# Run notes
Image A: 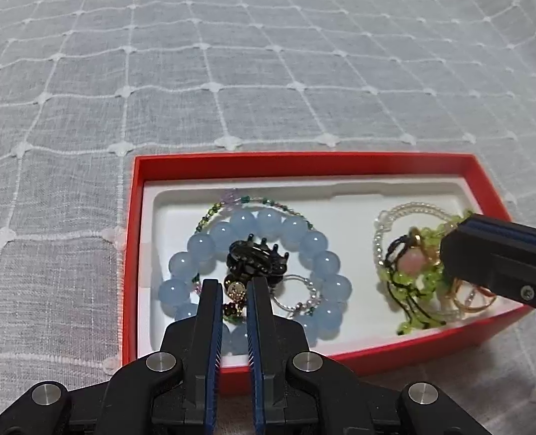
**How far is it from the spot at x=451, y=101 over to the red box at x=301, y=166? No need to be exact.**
~0.25 meters

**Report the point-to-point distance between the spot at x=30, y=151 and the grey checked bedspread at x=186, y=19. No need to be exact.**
~0.25 meters

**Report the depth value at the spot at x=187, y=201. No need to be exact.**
~0.16 meters

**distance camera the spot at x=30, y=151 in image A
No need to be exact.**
~0.21 meters

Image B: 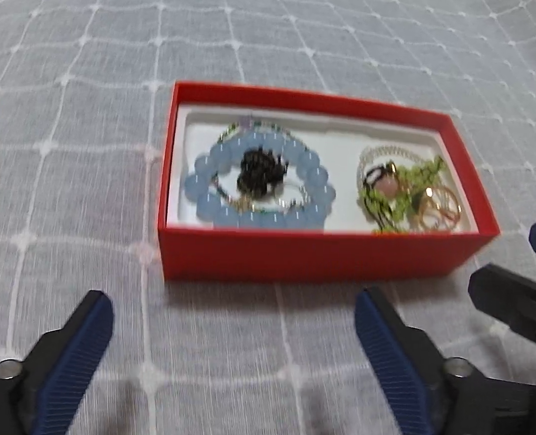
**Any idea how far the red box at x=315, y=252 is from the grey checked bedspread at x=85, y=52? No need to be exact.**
~0.26 meters

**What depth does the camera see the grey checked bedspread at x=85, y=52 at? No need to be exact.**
~0.27 meters

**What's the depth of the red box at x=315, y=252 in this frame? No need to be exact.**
~0.17 meters

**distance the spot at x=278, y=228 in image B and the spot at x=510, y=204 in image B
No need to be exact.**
~0.23 meters

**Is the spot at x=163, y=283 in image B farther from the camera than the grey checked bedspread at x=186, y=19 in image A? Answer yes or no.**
No

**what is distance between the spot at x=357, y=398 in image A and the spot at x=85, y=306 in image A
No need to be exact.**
~0.14 meters

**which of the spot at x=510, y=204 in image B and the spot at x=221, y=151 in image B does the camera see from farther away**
The spot at x=510, y=204 in image B

